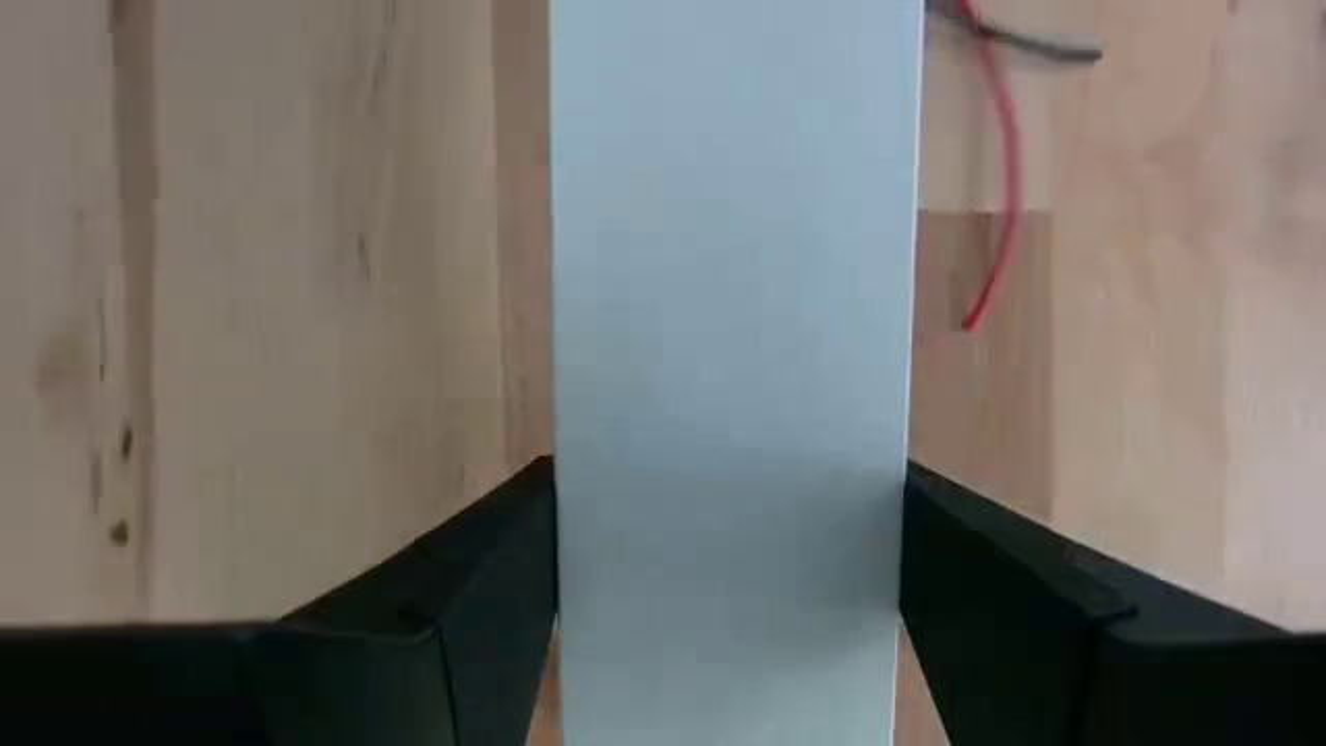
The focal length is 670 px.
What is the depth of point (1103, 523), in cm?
15.8
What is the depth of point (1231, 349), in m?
0.157
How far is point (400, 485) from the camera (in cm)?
15.6
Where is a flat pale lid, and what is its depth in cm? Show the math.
Position in the image: (736, 311)
Opposite edges: (554, 373), (908, 373)
Size in the image = 908 - 554 = 354 px
Physical size: about 4.9 cm
Depth = focal length * physical size / size in the image = 670 * 4.9 / 354 = 9.3 cm
